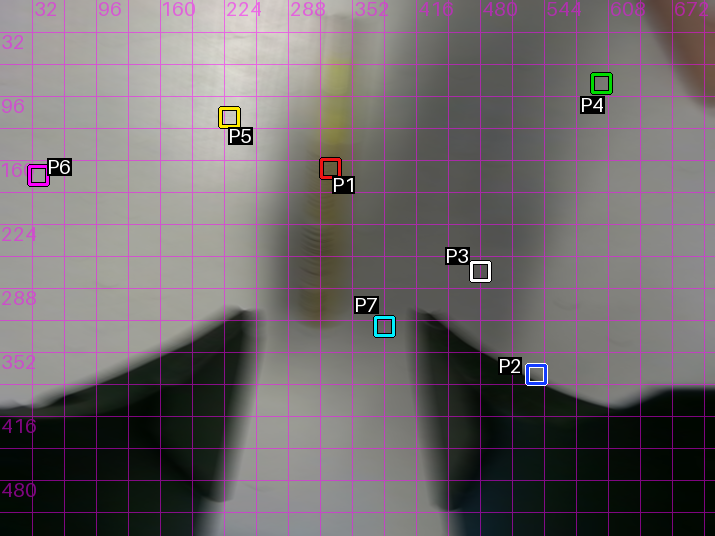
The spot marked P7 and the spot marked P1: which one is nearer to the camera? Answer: In this photo, of the spot marked P7 and the spot marked P1, the one closer to the camera is the spot marked P1.
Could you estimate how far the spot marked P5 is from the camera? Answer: In camera coordinates, the spot marked P5 has a depth of 152mm.
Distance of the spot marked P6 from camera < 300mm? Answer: yes
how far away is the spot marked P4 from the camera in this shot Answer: The estimated depth of the spot marked P4 from the camera is 147mm.
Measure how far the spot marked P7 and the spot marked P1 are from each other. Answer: The estimated distance from the spot marked P1 to the spot marked P7 is 75mm.
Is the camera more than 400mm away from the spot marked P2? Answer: no
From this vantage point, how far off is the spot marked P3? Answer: The spot marked P3 lies at roughly 180mm from the camera.
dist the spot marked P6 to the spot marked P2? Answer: Straight-line distance, the spot marked P6 to the spot marked P2: 225mm.
